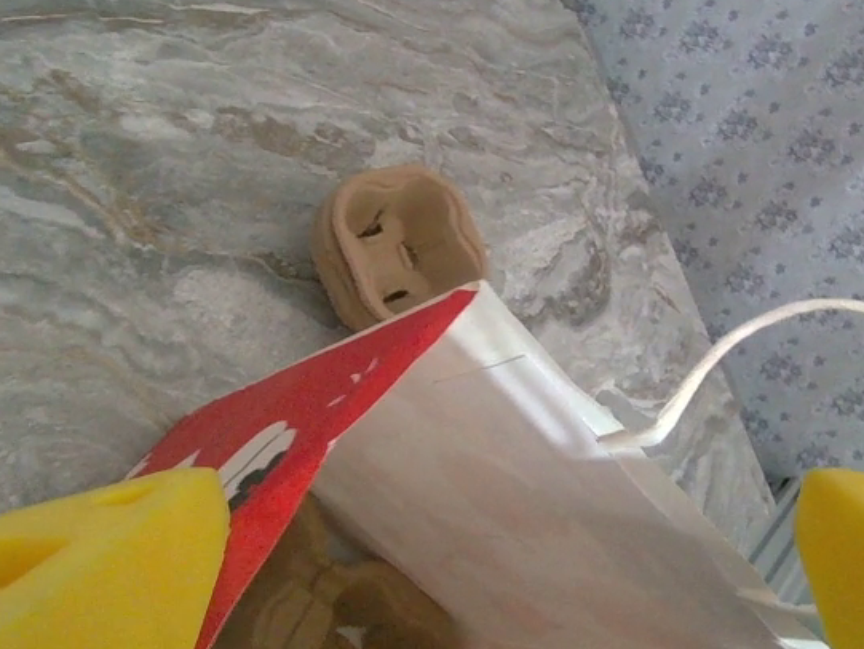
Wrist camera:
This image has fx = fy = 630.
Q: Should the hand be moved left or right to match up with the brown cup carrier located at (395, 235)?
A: Left
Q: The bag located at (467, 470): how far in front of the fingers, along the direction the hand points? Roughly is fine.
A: ~11 centimetres
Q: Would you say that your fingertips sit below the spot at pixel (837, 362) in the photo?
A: Yes
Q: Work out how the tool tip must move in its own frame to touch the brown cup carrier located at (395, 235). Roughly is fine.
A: Left 8 centimetres; down 10 centimetres; forward 33 centimetres
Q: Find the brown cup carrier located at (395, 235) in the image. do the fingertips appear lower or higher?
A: Lower
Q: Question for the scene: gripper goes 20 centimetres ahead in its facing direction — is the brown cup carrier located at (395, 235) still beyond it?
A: Yes
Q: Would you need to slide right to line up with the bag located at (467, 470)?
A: No
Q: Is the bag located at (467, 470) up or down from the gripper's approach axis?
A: Down
